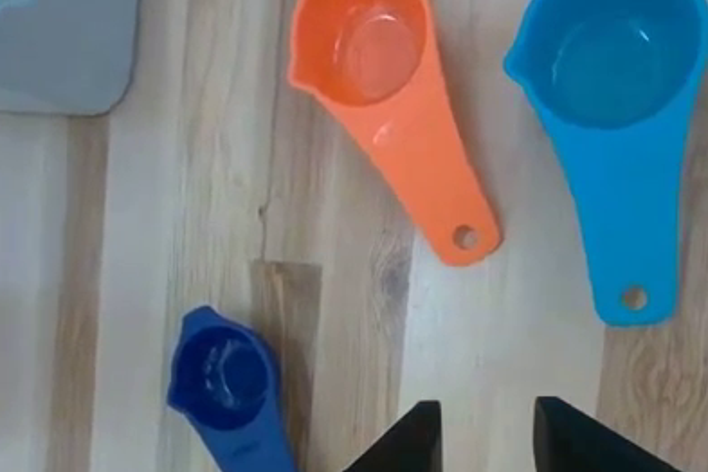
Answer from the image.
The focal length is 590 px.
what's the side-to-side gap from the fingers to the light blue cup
I'd say 59 mm right.
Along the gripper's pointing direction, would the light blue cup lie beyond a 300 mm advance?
No.
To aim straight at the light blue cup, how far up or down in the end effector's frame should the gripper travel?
Just 74 mm up.
